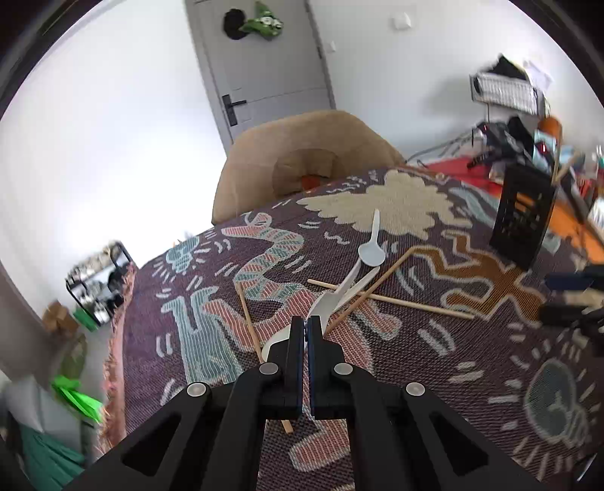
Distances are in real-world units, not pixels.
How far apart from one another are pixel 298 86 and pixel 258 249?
1.562 metres

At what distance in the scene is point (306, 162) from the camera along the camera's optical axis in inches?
24.85

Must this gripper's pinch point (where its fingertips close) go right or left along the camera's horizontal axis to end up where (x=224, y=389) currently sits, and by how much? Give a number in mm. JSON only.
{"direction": "left", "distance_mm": 28}

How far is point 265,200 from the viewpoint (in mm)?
621

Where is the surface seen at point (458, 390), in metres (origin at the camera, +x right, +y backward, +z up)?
(0.127, -0.138, -0.105)

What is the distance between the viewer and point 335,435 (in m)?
0.140

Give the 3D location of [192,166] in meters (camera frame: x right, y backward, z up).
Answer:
(-0.762, -1.361, 0.659)

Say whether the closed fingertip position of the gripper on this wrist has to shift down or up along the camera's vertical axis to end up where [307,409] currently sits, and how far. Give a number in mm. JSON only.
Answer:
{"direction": "down", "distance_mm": 82}

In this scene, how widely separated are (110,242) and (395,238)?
192.5 cm

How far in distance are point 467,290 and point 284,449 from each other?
23.8cm

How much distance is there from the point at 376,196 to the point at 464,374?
0.345 metres

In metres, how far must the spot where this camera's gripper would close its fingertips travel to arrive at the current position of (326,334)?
0.092

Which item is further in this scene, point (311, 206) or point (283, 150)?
point (283, 150)

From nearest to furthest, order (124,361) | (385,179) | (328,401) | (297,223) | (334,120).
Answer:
(328,401) < (124,361) < (297,223) < (385,179) < (334,120)

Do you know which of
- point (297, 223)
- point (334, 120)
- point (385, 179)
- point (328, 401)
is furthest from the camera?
point (334, 120)

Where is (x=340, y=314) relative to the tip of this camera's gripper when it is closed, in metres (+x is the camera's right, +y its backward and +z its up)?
(0.037, -0.096, -0.017)

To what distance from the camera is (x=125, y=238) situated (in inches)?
54.50

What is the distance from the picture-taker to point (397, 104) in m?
0.952

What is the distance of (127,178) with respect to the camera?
118.3 centimetres

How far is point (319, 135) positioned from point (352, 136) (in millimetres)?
96

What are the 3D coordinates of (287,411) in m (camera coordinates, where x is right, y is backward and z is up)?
(-0.005, -0.066, -0.050)

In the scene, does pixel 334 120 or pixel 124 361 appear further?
pixel 334 120

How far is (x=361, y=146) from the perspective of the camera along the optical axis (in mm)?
586

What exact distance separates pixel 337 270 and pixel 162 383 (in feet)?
0.804

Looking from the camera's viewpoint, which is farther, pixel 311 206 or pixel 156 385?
pixel 311 206

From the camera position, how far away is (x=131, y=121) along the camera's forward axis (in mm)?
990

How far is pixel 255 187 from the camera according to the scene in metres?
0.604
